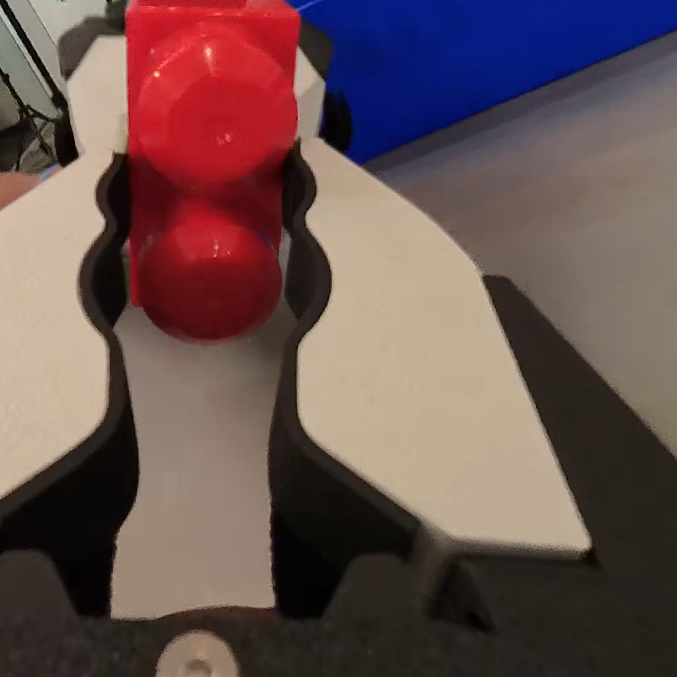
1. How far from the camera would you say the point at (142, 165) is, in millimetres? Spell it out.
One hundred nineteen millimetres.
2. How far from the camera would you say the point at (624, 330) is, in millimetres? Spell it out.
Two hundred forty-two millimetres.
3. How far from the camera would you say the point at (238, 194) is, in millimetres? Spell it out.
One hundred twenty-two millimetres.
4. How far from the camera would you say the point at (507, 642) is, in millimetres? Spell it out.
Sixty-four millimetres.
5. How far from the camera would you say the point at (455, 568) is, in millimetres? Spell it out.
Seventy millimetres.
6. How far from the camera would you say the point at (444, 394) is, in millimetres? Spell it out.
Eighty-three millimetres.
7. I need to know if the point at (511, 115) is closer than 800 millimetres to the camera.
Yes.
